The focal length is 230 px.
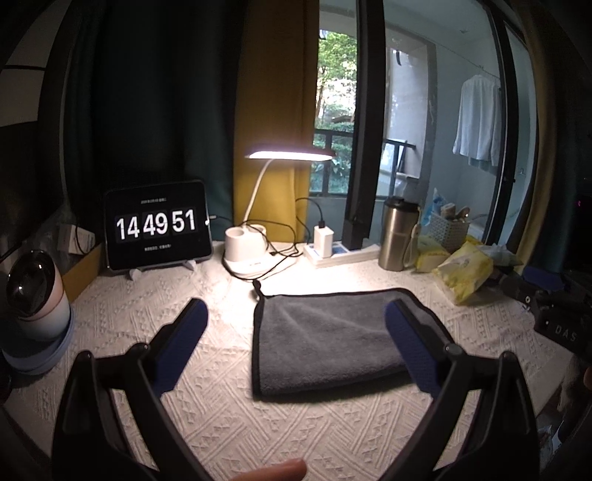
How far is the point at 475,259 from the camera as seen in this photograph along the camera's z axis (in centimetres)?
34.3

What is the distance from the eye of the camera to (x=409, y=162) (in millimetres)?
2162

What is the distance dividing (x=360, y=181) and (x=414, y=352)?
0.609m

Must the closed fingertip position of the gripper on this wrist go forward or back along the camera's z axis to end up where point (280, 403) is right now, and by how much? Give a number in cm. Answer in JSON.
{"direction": "forward", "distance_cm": 7.8}

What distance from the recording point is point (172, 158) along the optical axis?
0.441m

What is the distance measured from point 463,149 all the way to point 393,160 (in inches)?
32.33

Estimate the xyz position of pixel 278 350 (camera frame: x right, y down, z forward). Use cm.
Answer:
(-2.0, 14.6, 26.9)

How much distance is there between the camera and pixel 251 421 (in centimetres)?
18.3

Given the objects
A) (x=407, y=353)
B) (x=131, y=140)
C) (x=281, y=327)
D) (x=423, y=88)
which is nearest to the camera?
(x=407, y=353)

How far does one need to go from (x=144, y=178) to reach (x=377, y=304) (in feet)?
1.877

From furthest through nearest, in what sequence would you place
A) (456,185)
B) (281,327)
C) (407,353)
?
(456,185), (281,327), (407,353)

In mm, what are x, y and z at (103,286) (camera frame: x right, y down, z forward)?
(-390, 98, 336)

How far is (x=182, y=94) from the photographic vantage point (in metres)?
0.370

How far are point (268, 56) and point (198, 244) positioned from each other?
426 millimetres

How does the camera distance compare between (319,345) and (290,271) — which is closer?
(319,345)

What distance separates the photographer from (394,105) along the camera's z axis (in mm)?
2209

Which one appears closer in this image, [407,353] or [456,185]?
[407,353]

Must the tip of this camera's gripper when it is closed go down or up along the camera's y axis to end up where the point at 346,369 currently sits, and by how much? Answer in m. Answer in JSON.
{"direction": "down", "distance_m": 0.119}

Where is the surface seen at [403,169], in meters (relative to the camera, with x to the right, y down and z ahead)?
(1.238, -0.781, 2.260)

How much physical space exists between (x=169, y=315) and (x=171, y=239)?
18.3 centimetres

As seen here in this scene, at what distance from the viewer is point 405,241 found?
17.81 inches

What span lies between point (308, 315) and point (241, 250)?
0.678 ft

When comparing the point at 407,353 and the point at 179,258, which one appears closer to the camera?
the point at 407,353

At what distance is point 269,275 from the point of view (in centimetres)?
45.4

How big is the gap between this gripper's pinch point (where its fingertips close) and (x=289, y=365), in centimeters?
16.3

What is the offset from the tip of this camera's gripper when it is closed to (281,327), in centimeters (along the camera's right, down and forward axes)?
(-1.8, 9.2, 17.7)

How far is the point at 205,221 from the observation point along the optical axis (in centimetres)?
47.7
